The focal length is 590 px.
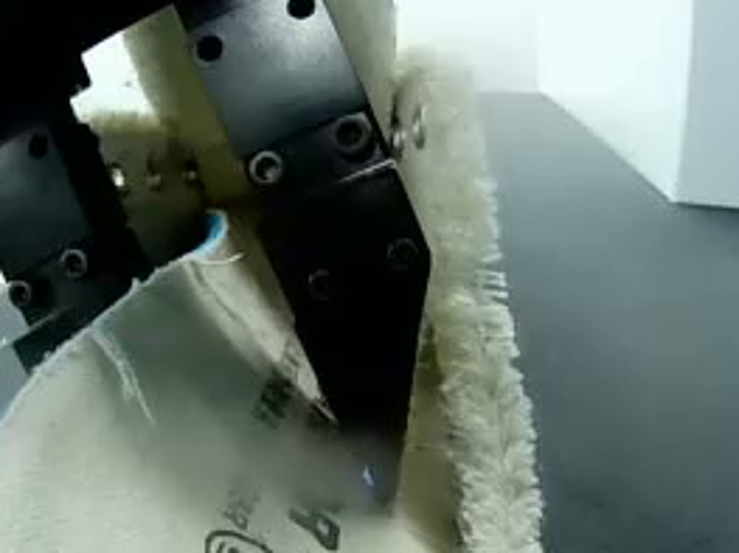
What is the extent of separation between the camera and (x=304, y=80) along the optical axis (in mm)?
84

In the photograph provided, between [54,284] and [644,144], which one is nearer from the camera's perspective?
[54,284]

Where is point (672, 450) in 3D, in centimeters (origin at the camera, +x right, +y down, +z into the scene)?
(9.2, 4.9, 15.6)

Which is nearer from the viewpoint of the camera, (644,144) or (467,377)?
(467,377)

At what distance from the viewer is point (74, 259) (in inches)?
3.80

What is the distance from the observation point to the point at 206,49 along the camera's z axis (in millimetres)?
85

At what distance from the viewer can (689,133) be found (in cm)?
32.1

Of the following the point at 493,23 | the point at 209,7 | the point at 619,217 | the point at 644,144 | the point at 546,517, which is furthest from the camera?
the point at 493,23

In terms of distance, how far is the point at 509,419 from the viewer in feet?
0.291

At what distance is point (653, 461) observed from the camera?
15.2 centimetres

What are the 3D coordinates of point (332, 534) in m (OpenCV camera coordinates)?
(-0.005, 0.034, 0.074)

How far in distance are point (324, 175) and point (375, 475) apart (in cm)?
4.7

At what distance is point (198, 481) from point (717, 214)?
1.180 ft

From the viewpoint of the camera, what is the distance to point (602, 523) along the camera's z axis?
0.441ft

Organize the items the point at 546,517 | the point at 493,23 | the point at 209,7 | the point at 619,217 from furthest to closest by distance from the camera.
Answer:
the point at 493,23
the point at 619,217
the point at 546,517
the point at 209,7

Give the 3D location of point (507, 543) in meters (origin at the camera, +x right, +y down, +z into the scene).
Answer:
(0.020, 0.038, 0.078)

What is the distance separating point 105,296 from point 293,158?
42mm

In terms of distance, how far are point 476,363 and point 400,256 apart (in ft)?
0.069

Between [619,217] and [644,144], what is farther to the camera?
[644,144]

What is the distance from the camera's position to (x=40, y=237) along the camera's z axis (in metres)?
0.095

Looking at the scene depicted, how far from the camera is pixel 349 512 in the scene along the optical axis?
0.260ft

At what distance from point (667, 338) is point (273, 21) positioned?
190mm
